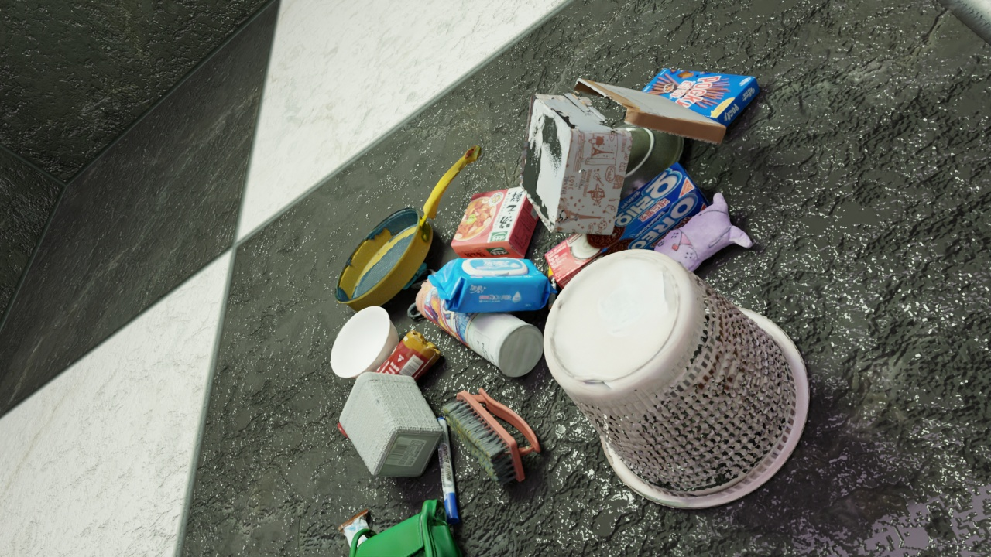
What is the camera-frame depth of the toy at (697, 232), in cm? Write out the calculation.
Edges: (655, 251), (723, 195)
True size across the view ≈ 10.2 cm
Apparent size = sqrt((723 - 655)^2 + (251 - 195)^2) = 88 px
Focal length ≈ 710 px
Depth = focal length * true size / apparent size = 710 * 10.2 / 88 = 82.3 cm
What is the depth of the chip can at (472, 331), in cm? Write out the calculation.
Edges: (415, 298), (540, 358)
True size across the view ≈ 18.9 cm
Apparent size = sqrt((540 - 415)^2 + (358 - 298)^2) = 139 px
Depth = focal length * true size / apparent size = 710 * 18.9 / 139 = 96.5 cm
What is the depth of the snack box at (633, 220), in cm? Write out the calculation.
Edges: (551, 282), (694, 183)
True size across the view ≈ 21.9 cm
Apparent size = sqrt((694 - 551)^2 + (282 - 183)^2) = 174 px
Depth = focal length * true size / apparent size = 710 * 21.9 / 174 = 89.4 cm
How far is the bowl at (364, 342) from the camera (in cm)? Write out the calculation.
Edges: (389, 317), (334, 372)
True size across the view ≈ 11.9 cm
Apparent size = sqrt((389 - 334)^2 + (372 - 317)^2) = 78 px
Depth = focal length * true size / apparent size = 710 * 11.9 / 78 = 108.3 cm
